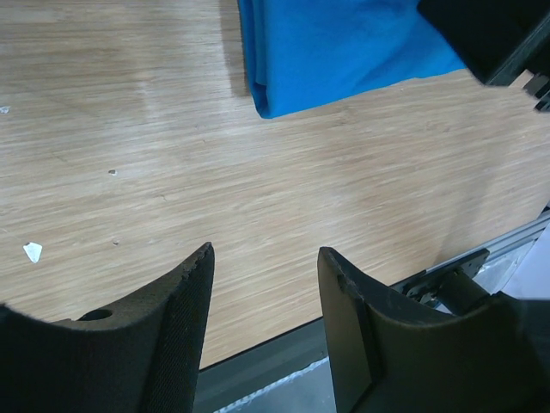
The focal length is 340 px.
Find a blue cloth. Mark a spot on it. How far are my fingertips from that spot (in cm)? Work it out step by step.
Where the fingertips would meet: pixel (268, 249), depth ≈ 14.9 cm
Blue cloth: pixel (315, 52), depth ≈ 18.6 cm
Forward = object depth - fingertip depth = 18.6 - 14.9 = 3.7 cm
Right of the fingertips ≈ 2.5 cm
Down from the fingertips ≈ -10.5 cm
Straight-line distance = √(forward² + right² + down²) = √(3.7² + 2.5² + (-10.5)²) = 11.4 cm
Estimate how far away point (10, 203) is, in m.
0.186
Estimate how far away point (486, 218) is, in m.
0.519
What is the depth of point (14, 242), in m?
0.199
